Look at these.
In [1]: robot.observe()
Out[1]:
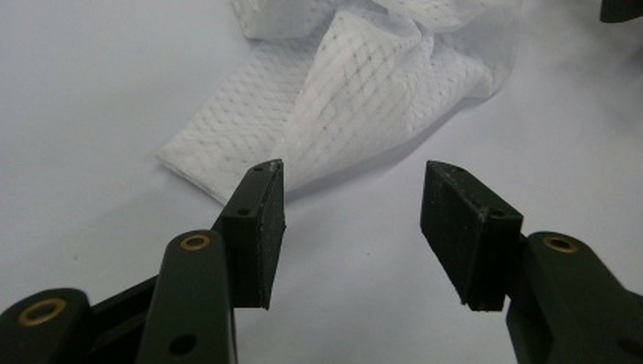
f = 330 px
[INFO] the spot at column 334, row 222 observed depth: 15.0cm.
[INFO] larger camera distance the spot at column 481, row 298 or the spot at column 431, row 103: The spot at column 431, row 103.
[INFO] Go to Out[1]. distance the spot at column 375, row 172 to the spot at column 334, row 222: 3.5cm.
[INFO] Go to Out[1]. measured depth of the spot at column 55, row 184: 13.2cm.
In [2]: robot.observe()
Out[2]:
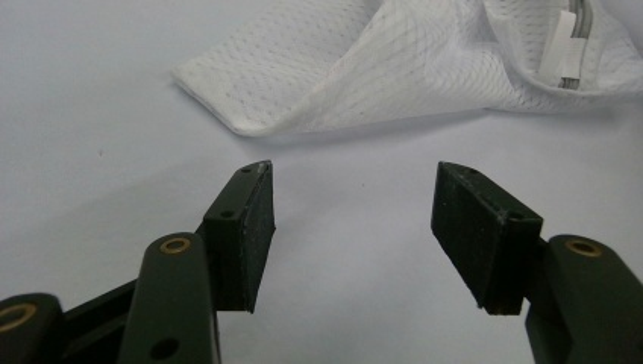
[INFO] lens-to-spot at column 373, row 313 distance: 14.1cm.
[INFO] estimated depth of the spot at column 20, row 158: 12.6cm.
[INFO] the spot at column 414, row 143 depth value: 18.5cm.
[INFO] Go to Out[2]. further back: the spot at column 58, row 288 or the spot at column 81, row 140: The spot at column 81, row 140.
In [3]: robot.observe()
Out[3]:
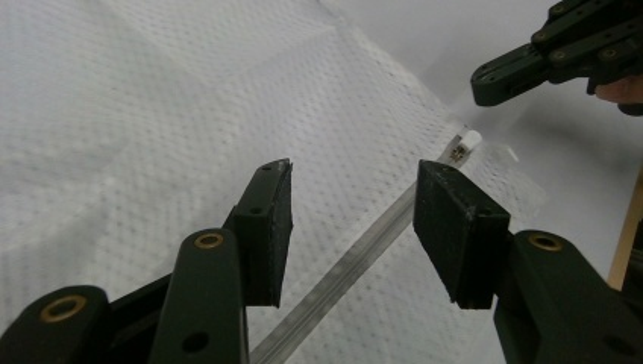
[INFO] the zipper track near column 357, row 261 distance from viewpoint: 17.6cm.
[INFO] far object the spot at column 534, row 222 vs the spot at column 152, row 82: The spot at column 534, row 222.
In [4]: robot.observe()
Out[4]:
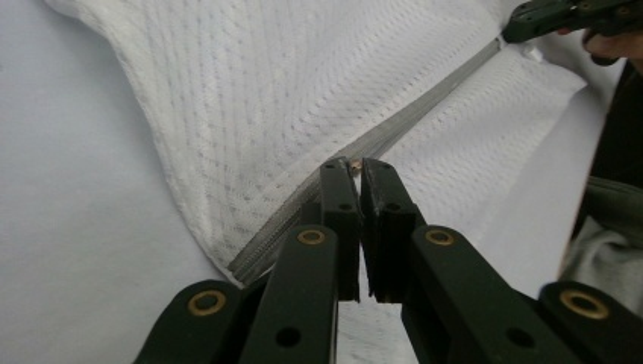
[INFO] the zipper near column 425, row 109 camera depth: 18.1cm.
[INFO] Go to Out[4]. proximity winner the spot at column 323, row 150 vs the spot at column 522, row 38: The spot at column 323, row 150.
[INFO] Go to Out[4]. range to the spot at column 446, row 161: 17.1cm.
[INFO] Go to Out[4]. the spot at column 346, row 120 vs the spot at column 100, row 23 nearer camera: The spot at column 100, row 23.
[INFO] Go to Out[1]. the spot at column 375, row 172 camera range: 16.5cm.
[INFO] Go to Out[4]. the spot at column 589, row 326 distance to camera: 5.0cm.
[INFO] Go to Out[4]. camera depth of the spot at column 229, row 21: 13.3cm.
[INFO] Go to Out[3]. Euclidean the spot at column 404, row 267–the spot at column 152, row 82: 17.5cm.
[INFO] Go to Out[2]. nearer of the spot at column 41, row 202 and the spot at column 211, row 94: The spot at column 41, row 202.
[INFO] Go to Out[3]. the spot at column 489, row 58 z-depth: 28.9cm.
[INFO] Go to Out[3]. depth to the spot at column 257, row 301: 7.8cm.
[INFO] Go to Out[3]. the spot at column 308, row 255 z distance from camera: 17.0cm.
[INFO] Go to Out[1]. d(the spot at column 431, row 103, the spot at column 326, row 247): 8.9cm.
